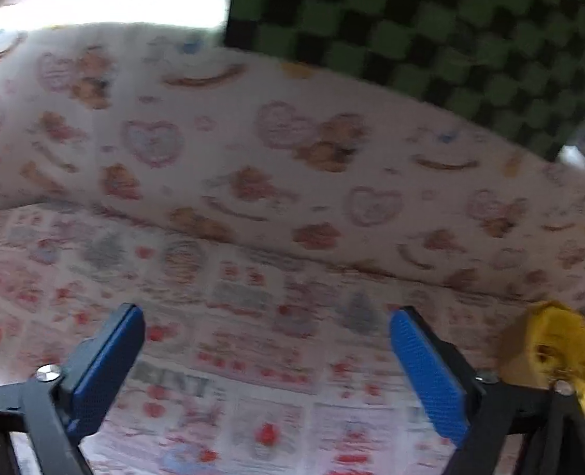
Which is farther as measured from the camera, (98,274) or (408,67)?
(98,274)

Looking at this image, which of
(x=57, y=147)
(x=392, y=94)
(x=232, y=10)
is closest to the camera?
(x=232, y=10)

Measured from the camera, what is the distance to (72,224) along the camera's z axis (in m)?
0.190

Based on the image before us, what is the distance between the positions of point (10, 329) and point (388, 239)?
9.98 inches

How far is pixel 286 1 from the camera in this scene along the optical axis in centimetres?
8.6

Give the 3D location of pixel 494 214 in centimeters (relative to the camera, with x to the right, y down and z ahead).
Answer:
(13.5, -1.3, 18.1)

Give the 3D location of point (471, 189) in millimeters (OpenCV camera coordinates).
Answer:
(108, -27, 168)

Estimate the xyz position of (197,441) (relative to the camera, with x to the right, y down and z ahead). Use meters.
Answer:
(-0.044, 0.102, 0.129)

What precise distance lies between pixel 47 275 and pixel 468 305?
318mm

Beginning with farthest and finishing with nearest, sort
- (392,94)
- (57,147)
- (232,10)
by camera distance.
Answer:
(57,147)
(392,94)
(232,10)

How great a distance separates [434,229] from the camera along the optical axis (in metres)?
0.197

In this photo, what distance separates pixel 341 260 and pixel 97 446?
19.6cm

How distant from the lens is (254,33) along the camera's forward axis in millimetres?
96

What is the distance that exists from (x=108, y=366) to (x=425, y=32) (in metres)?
0.151

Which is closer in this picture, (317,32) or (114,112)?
(317,32)

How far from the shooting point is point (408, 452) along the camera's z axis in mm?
151

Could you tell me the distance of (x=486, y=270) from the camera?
0.742ft

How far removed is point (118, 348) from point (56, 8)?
0.657ft

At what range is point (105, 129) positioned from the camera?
15.1cm

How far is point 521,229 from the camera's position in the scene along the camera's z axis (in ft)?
0.620

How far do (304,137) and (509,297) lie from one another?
0.259 meters

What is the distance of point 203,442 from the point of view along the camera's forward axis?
5.12 inches
